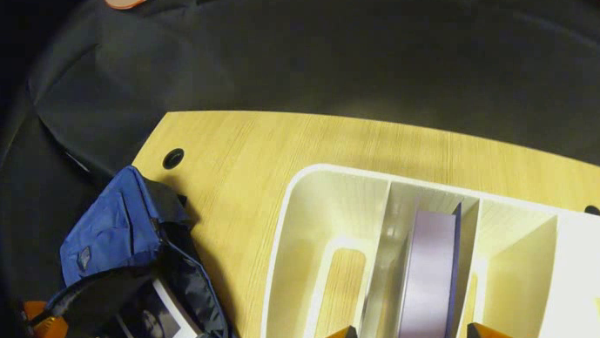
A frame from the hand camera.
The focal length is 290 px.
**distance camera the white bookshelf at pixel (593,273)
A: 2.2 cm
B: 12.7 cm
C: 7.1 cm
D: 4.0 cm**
B

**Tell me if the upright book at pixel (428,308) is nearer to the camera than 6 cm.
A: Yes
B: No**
B

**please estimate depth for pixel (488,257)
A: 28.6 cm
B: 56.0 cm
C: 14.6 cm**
A

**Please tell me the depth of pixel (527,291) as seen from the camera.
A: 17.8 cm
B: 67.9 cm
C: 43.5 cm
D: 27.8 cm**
A

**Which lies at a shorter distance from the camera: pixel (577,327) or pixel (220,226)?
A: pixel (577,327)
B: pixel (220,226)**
A

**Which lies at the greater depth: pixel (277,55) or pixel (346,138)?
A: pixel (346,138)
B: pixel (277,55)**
A

